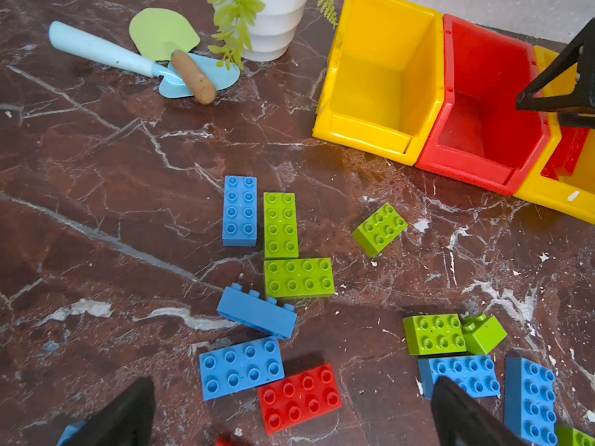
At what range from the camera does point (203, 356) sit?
223mm

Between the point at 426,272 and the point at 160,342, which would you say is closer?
the point at 160,342

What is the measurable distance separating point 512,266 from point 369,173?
19.2 cm

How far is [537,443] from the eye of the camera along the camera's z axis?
0.246 m

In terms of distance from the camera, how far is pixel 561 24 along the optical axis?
0.536m

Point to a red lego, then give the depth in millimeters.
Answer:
(298, 395), 226 millimeters

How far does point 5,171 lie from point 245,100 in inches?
9.80

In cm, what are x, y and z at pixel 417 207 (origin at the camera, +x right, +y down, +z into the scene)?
(14.0, -1.6, 33.9)

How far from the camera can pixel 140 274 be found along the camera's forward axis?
0.838ft

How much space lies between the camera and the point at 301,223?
30.4cm

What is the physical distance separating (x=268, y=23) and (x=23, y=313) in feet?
1.151

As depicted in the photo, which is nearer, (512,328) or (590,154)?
(512,328)

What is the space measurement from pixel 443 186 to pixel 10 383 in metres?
0.452

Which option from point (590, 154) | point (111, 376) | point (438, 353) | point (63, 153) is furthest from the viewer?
point (590, 154)

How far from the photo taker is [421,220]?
0.333 meters

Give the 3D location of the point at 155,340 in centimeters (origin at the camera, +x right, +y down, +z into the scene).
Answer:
(-12.1, 9.4, 23.8)

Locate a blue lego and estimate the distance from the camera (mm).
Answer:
[241, 366], 225 mm

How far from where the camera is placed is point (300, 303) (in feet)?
0.895

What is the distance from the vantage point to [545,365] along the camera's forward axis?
29.5cm
